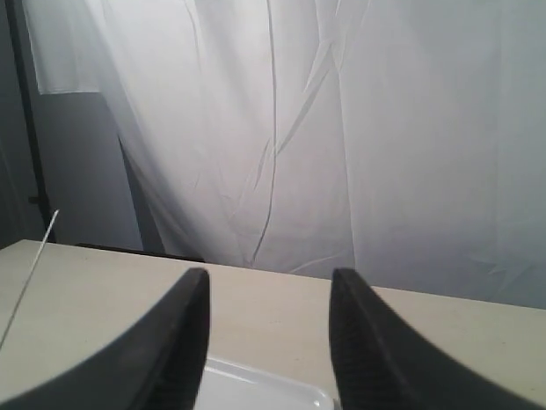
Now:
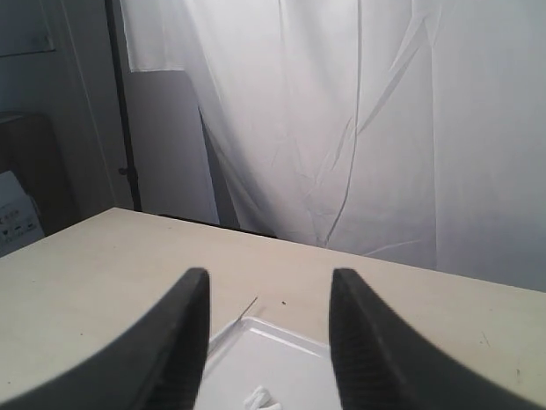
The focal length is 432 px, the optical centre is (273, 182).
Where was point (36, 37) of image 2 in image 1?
out of view
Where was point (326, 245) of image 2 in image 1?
[252, 266]
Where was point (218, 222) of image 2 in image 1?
[142, 249]
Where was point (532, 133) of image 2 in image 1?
[430, 150]
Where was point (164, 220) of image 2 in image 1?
[81, 250]
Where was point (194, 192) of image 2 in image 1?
[115, 218]
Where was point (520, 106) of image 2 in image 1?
[418, 126]
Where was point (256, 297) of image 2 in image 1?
hidden
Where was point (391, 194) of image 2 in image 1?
[311, 211]
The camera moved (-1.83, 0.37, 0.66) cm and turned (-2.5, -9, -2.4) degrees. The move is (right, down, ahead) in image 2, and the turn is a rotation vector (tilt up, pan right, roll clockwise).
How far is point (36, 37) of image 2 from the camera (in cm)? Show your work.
Match in image 1: out of view, so can't triangulate
Depth ≈ 161.0 cm
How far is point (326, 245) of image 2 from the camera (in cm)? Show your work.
Match in image 1: (252, 266)
Lens distortion: small
Corrected for the turn = (252, 266) rotated by (2.5, 9, 2.4) degrees = (317, 247)
Disparity in x = 317 − 326 = -9 px, too small to triangulate
Depth ≈ 98.0 cm
